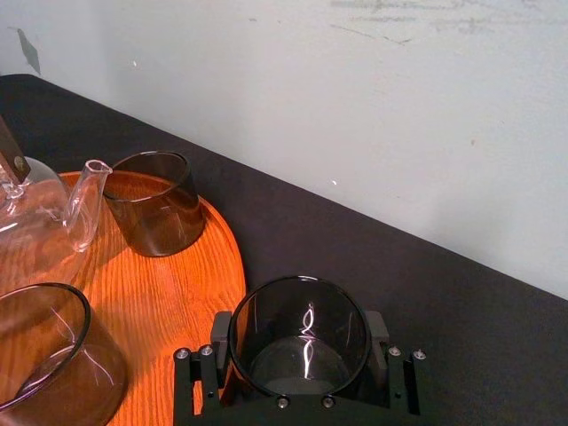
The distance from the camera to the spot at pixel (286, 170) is 366 millimeters.
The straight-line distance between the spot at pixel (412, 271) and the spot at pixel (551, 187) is 106 millimeters.
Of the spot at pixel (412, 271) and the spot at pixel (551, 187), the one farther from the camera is the spot at pixel (412, 271).
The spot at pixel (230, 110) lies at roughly 370 millimeters from the camera.
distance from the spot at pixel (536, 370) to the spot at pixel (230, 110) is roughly 335 millimeters
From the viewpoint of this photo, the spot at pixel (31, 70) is 688 millimeters away.
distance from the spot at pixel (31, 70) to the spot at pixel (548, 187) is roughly 864 millimeters
